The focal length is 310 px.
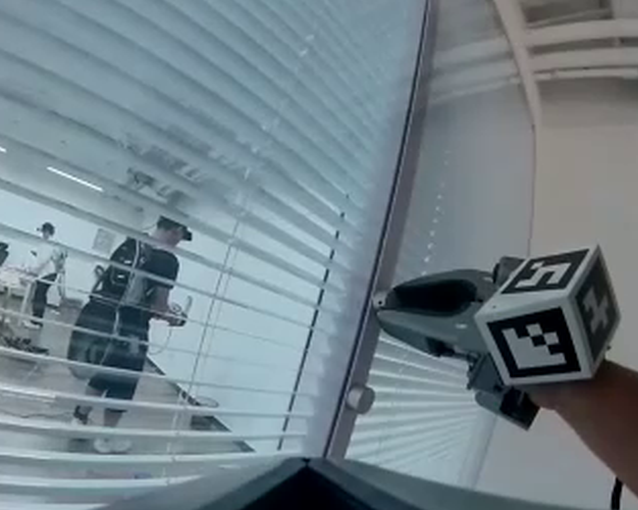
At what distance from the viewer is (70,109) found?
15.5cm

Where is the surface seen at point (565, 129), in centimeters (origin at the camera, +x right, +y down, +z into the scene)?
(135.9, -73.7, 144.3)

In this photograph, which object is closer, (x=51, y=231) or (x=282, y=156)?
(x=51, y=231)

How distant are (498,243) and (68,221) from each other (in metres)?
0.980

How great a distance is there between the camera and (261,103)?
261 millimetres

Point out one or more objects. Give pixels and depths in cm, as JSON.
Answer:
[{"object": "small round knob", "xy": [359, 396], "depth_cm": 30.5}]

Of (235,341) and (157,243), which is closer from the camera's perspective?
(157,243)

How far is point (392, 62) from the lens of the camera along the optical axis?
40.6cm

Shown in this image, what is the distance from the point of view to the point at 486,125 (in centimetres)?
76.4

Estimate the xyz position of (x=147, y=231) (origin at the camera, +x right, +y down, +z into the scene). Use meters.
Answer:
(-0.117, -0.019, 0.195)

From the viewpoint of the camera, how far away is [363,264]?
0.347 metres

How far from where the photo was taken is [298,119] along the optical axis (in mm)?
290

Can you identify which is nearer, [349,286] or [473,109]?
[349,286]

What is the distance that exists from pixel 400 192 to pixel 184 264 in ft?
0.886

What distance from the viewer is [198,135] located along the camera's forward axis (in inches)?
8.71

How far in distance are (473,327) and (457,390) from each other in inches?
21.80

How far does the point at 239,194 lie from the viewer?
24.7 centimetres

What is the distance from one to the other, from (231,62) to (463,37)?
71.0cm
